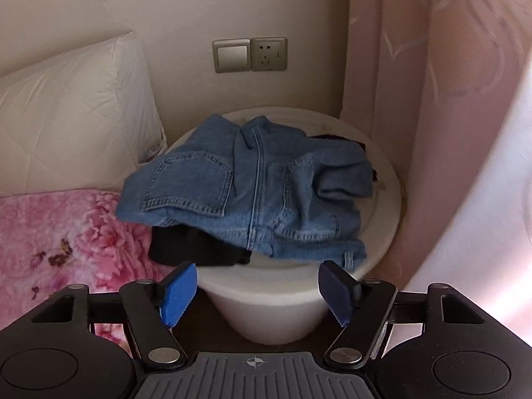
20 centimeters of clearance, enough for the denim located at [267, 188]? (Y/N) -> N.
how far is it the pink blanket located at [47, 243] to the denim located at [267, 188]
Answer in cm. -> They're about 46.6 centimeters apart.
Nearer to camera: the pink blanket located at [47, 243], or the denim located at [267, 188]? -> The denim is the nearer one.
